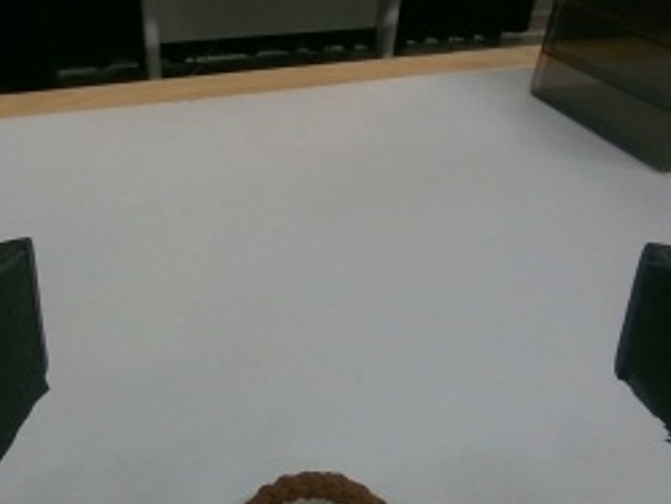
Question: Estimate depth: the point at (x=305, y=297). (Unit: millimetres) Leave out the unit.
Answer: 259

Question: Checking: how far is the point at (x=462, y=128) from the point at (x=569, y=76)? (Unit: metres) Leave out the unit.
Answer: 0.089

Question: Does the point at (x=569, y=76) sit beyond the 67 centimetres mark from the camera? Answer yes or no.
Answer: no

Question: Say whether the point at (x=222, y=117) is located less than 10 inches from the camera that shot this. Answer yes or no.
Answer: no

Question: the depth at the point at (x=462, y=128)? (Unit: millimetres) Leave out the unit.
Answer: 413

